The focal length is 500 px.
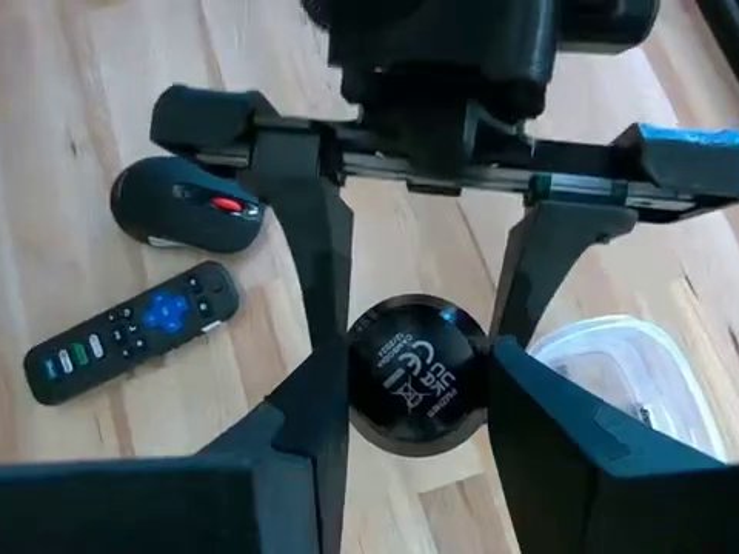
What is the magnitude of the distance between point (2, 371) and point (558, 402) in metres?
0.357

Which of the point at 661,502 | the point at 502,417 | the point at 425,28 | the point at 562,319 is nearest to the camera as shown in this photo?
the point at 661,502

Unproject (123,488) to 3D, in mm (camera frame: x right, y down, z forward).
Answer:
(-17, 15, 35)

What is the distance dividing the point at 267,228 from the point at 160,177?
0.225ft

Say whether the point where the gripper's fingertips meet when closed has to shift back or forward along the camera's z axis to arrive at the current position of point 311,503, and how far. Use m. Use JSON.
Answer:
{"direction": "back", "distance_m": 0.045}

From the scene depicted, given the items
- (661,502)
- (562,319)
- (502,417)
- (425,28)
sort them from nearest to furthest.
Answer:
(661,502), (502,417), (425,28), (562,319)

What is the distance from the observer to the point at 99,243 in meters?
0.325

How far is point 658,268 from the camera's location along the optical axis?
11.97 inches

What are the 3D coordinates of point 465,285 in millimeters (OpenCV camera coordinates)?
(60, 5, 306)

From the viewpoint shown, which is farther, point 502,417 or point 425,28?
point 425,28

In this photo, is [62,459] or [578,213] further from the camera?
[62,459]

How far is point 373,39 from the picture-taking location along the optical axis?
130 millimetres

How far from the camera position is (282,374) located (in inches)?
11.85

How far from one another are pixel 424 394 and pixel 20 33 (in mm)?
418

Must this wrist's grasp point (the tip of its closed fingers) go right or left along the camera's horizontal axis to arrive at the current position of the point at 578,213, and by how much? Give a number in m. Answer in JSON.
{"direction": "right", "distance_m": 0.048}

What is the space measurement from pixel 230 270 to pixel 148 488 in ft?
0.947

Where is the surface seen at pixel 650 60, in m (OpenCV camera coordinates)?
(0.188, -0.144, 0.325)

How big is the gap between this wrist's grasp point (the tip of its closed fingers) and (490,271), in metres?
0.209

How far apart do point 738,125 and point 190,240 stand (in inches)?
13.97

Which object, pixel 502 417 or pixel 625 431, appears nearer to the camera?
pixel 625 431

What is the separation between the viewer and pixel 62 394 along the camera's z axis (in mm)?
293

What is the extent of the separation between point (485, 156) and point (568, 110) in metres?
0.210

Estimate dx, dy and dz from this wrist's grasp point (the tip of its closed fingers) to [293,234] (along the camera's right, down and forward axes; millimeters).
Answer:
(-35, -32, 42)

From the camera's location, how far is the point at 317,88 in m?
0.335

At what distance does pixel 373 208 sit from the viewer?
0.317 m

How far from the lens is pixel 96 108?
342 millimetres

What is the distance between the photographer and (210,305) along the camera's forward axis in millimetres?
287
